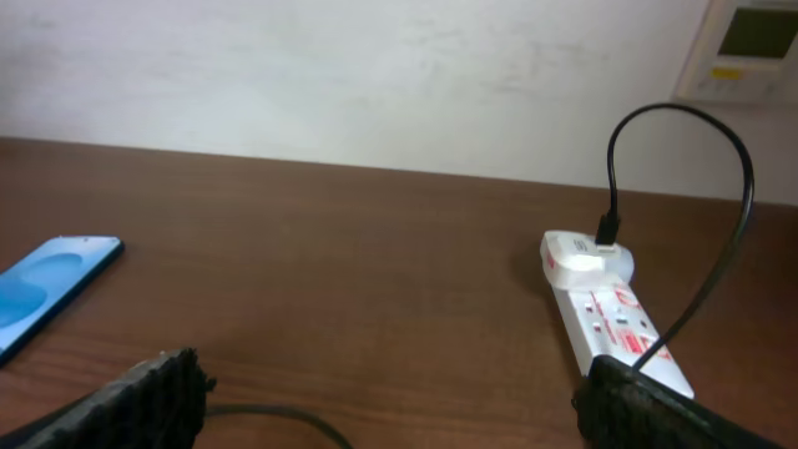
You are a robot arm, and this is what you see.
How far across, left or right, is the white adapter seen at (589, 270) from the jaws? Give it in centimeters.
16.0 cm right
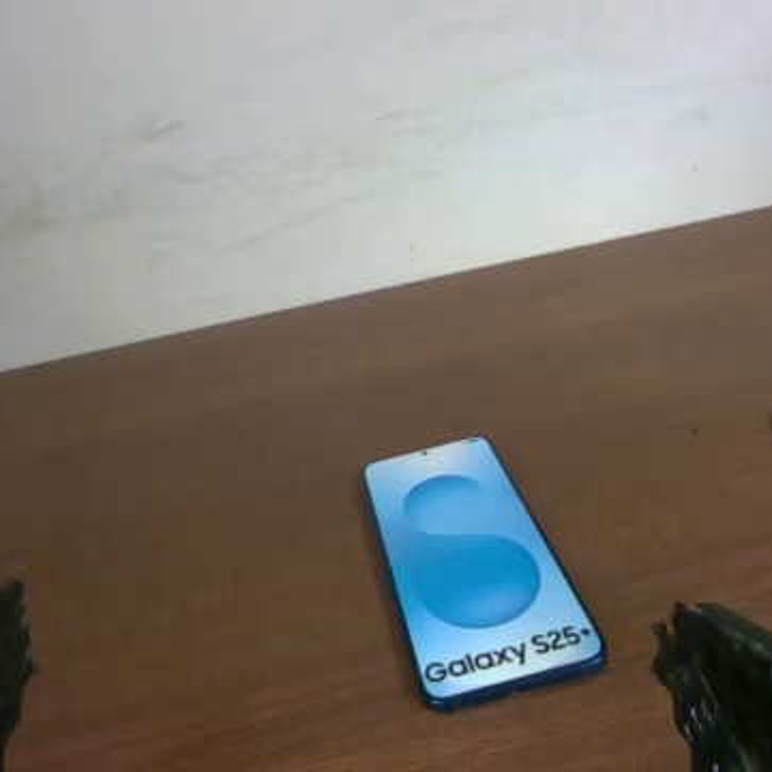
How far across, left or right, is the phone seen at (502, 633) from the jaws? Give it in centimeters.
5.9 cm right
